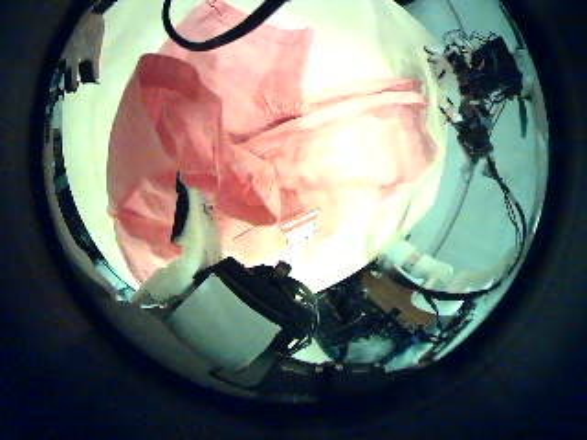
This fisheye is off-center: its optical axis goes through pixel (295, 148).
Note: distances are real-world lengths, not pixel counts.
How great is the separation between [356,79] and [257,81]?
14.0cm

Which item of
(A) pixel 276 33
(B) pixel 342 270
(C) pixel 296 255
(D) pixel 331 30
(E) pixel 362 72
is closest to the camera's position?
(A) pixel 276 33

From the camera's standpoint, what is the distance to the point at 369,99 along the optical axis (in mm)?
145

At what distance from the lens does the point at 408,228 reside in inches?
15.03

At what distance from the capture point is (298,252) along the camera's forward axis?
0.20 meters

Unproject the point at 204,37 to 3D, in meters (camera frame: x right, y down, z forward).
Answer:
(-0.097, -0.118, 0.103)

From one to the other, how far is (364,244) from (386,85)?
1.147 ft

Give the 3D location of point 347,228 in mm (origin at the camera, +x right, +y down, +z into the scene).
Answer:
(99, 152, 232)

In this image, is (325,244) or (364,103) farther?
(325,244)

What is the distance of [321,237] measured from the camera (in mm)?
210

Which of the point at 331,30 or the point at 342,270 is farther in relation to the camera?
the point at 342,270

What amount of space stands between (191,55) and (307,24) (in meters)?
0.14

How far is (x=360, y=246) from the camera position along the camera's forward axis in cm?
26.9

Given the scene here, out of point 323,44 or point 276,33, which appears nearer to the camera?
point 276,33

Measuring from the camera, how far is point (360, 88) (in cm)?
18.4

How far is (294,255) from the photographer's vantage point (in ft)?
0.65

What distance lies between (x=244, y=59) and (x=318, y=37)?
100 mm

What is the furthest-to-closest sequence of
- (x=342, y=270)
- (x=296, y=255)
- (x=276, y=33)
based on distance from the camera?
(x=342, y=270), (x=296, y=255), (x=276, y=33)

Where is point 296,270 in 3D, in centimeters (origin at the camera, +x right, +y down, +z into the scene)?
(0.1, 23.4, 21.1)

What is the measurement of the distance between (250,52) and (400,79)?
0.848 feet

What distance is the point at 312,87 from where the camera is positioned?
158mm

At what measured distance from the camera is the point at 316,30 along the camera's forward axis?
14.5 cm

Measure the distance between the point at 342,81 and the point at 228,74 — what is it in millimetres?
141
